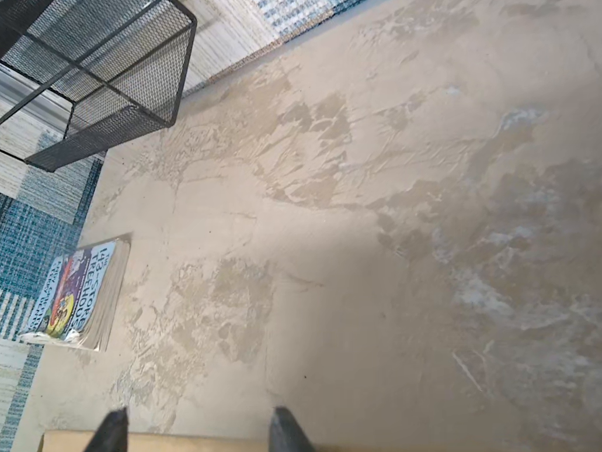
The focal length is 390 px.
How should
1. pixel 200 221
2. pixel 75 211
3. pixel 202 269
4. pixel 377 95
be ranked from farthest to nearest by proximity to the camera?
1. pixel 75 211
2. pixel 200 221
3. pixel 202 269
4. pixel 377 95

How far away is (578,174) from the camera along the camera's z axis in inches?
9.63

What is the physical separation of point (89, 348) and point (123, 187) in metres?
0.236

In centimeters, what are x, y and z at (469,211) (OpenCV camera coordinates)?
(9.3, -0.9, 26.6)

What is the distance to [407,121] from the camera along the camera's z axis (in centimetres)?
31.3

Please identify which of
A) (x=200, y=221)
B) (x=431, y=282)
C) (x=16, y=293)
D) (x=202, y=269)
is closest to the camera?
(x=431, y=282)

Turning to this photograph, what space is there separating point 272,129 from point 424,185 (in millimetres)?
166

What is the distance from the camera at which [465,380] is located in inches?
9.32

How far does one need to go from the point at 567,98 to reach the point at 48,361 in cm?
61.1

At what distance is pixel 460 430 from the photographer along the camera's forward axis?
23.0 cm

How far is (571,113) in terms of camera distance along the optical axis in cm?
25.7

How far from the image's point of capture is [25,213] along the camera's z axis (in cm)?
58.9

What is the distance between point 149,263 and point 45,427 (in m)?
0.251

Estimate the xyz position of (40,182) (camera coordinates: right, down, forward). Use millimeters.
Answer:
(-464, -73, 614)

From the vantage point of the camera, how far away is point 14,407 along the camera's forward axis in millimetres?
554

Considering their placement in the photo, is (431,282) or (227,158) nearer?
(431,282)

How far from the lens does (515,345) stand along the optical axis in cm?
23.2

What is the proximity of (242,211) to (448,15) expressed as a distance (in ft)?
0.711

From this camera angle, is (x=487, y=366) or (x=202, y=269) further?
(x=202, y=269)

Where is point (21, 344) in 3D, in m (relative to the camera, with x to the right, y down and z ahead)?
(-0.464, 0.187, 0.571)

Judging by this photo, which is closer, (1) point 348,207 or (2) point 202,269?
(1) point 348,207

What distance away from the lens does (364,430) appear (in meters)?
0.253

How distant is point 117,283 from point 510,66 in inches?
16.69
